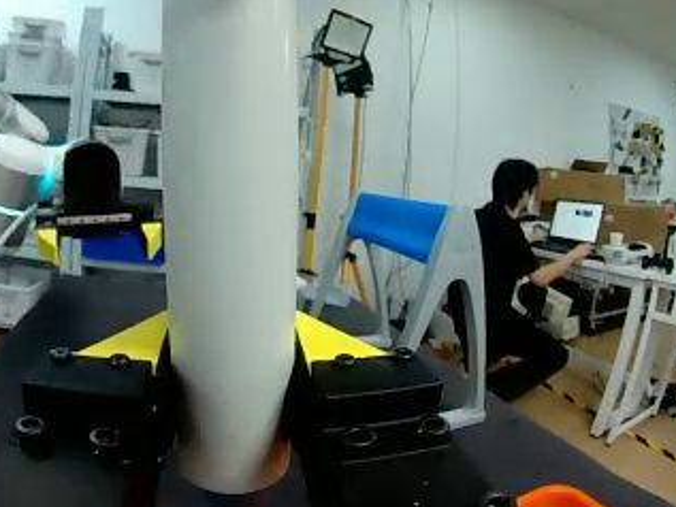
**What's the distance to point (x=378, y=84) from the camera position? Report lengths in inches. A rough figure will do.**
The camera is 113 in from point (x=378, y=84).

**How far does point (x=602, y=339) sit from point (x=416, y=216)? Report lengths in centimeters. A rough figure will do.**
About 311 cm apart.

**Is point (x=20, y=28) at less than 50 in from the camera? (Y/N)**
N

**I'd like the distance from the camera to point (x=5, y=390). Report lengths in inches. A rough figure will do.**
Maybe 16 in.

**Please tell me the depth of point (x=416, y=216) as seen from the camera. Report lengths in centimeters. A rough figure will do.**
Looks like 53 cm.

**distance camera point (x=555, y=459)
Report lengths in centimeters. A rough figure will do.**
About 43 cm.

